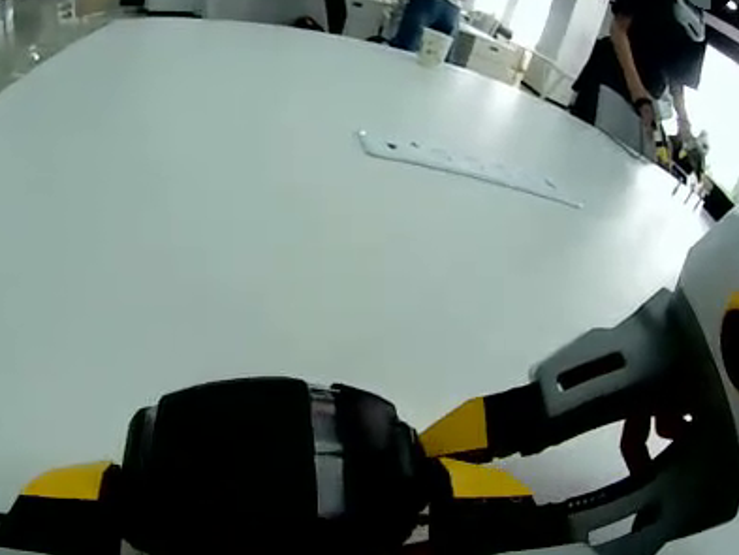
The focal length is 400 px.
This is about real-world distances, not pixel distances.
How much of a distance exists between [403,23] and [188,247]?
7.566ft

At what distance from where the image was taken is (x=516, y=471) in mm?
182

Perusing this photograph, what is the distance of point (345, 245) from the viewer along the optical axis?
0.263 meters

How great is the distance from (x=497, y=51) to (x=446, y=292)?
10.475 feet

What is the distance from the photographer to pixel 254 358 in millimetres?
182

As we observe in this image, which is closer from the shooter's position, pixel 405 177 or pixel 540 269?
pixel 540 269

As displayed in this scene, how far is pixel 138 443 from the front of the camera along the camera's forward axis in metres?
0.079

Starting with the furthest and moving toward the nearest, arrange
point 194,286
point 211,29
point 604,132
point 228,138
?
point 604,132
point 211,29
point 228,138
point 194,286

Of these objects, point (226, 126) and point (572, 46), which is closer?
point (226, 126)

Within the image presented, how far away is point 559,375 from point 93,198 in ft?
0.947

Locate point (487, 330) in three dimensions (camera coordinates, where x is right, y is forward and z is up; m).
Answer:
(0.078, 0.250, -0.033)

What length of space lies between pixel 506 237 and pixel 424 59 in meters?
0.621

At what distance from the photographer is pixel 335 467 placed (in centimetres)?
7.5

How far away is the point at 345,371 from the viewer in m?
0.194

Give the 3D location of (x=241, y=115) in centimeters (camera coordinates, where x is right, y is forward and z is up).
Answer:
(-12.3, 36.1, 16.4)

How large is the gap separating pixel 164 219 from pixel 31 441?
0.161m

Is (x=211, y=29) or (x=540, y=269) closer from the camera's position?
(x=540, y=269)

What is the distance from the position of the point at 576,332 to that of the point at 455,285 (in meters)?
0.112

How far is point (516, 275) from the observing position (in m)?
0.303

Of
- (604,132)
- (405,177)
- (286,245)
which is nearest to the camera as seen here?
(286,245)

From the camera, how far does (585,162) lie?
2.183ft

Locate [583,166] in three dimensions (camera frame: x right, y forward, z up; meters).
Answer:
(0.407, 0.641, 0.200)

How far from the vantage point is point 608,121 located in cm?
109.4
